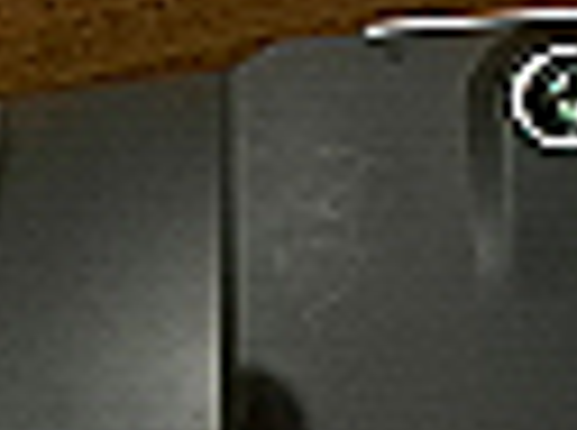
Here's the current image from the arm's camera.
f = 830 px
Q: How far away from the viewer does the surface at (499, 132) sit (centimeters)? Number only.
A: 43.8
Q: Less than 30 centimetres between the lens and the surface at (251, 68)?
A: no
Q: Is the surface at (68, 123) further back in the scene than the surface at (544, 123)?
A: yes
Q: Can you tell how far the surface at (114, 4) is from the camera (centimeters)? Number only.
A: 74.5
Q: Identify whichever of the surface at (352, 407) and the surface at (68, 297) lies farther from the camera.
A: surface at (68, 297)
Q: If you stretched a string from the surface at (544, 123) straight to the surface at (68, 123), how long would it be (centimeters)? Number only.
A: 29.5
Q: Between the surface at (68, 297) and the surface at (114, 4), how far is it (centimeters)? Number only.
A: 34.9
